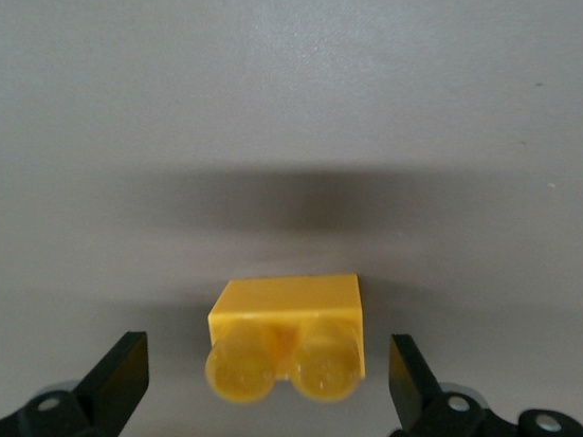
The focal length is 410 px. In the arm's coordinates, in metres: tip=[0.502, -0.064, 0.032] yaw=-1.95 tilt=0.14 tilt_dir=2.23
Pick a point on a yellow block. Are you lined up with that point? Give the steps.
Yellow block: pixel (294, 328)
Where the gripper would land: (270, 342)
Gap right in the picture ≈ 0.010 m
Gap up in the picture ≈ 0.007 m
Picture right, in the arm's axes = (cos(yaw), sin(yaw)) = (cos(-1.95), sin(-1.95)) = (-0.370, -0.929)
Picture up, in the arm's axes = (-sin(yaw), cos(yaw)) = (0.929, -0.370)
Move = gap right × picture right + gap up × picture up = 0.010 × (-0.370, -0.929) + 0.007 × (0.929, -0.370) = (0.003, -0.012) m
Goal = tip + move = (0.502, -0.064) + (0.003, -0.012) = (0.505, -0.076) m
Distance to move = √(0.003² + (-0.012)²) = 0.012 m
Lined up (within 0.02 m)? 0.012 < 0.02, so yes
